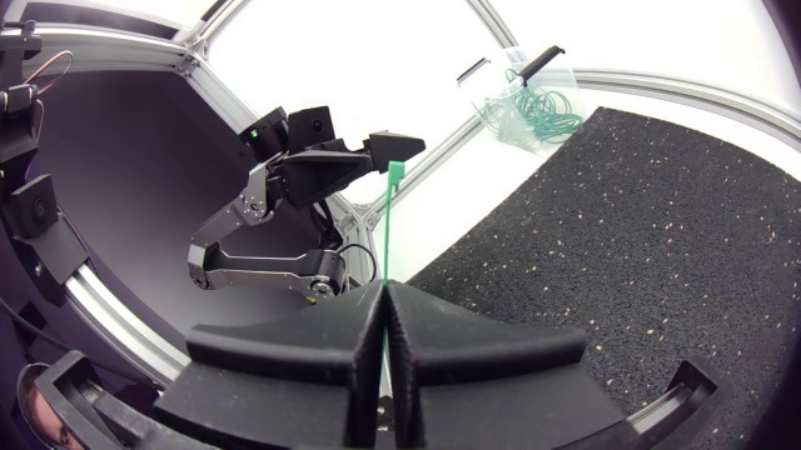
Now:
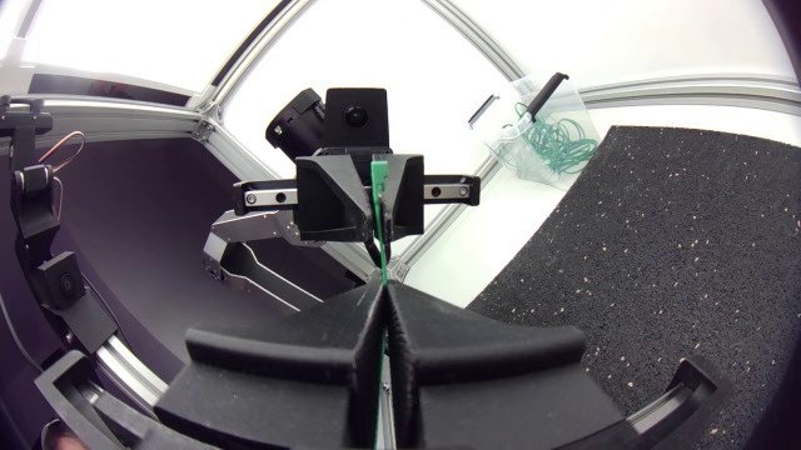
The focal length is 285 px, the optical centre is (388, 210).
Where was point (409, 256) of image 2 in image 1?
[382, 205]
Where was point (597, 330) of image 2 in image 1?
[568, 292]
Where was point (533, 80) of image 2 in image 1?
[525, 51]
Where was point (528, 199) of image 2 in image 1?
[507, 159]
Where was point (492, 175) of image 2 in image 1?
[473, 134]
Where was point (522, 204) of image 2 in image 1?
[501, 165]
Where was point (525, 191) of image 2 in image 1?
[504, 152]
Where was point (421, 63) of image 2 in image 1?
[416, 17]
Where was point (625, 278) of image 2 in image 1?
[598, 246]
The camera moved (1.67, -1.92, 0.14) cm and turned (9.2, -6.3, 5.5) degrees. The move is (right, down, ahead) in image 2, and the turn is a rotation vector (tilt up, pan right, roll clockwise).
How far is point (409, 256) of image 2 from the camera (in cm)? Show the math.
Match in image 1: (382, 205)
Lens distortion: small
Without the rotation = (382, 205) rotated by (-9.2, 6.3, -5.5) degrees = (415, 250)
Shift in x = 415 - 409 = 6 px, too small to triangulate
Depth by eye ≈ 82.9 cm
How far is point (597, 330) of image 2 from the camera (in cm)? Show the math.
Match in image 1: (568, 292)
Lens distortion: too large to triangulate
Depth by eye ≈ 23.5 cm
